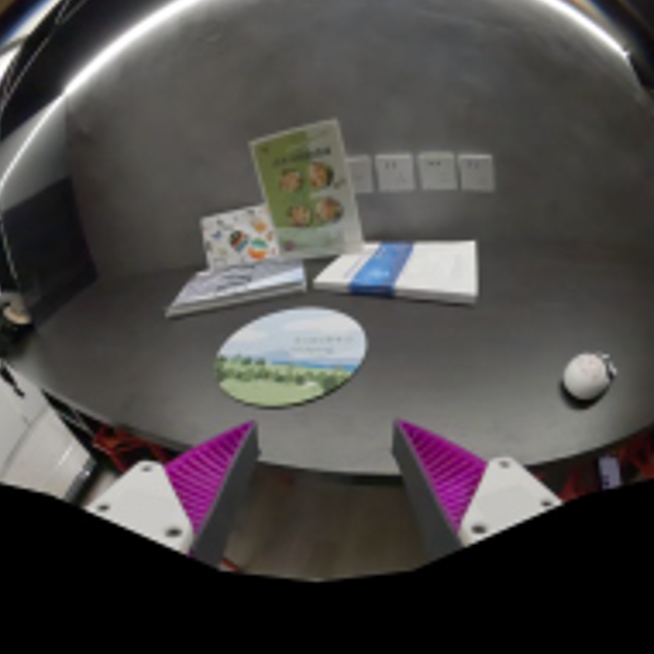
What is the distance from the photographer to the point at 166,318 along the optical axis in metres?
0.581

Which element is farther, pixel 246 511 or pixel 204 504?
pixel 246 511

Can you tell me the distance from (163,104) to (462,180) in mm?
871

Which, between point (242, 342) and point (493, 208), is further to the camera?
point (493, 208)

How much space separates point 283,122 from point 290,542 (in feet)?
4.609

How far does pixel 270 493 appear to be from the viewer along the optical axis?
3.850ft

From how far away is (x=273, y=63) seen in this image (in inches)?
20.53

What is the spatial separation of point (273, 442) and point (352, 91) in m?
0.724

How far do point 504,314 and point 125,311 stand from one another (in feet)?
2.767

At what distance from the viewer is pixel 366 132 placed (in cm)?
59.6

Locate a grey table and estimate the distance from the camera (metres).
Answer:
(139, 356), 0.466 metres

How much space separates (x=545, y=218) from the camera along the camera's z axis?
0.598 meters

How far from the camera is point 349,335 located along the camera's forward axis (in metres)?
0.434

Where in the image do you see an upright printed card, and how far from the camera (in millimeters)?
(304,184), 621 millimeters

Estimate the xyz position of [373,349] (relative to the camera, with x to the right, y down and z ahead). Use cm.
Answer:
(6.3, 3.1, 40.4)

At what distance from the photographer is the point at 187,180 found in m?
0.733

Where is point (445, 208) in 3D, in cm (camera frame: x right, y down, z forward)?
(29.3, -28.6, 65.6)

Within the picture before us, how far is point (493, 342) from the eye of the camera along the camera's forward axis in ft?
1.222

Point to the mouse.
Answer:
(586, 376)

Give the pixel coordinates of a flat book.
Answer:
(235, 283)
